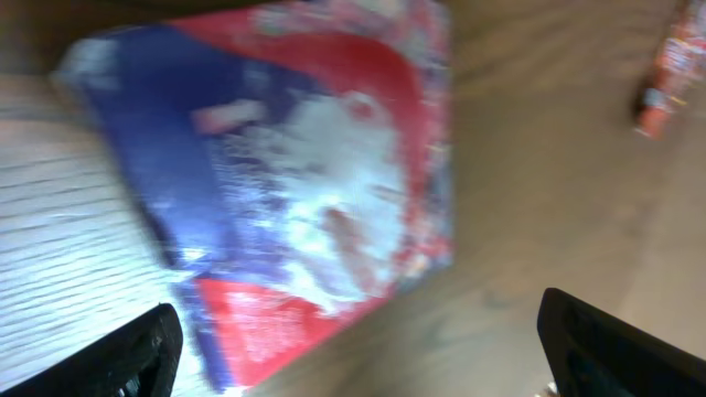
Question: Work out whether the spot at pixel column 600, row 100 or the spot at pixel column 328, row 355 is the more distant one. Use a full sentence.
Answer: For the spot at pixel column 600, row 100 versus the spot at pixel column 328, row 355, the deeper object is the spot at pixel column 600, row 100.

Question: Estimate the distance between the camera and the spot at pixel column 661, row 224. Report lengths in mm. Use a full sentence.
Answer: The camera is separated from the spot at pixel column 661, row 224 by 577 mm.

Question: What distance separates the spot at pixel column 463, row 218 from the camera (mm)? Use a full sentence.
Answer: The spot at pixel column 463, row 218 has a depth from the camera of 278 mm.

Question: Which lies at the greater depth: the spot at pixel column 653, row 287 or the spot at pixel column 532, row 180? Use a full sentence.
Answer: Of the spot at pixel column 653, row 287 and the spot at pixel column 532, row 180, the one with the larger depth is the spot at pixel column 653, row 287.

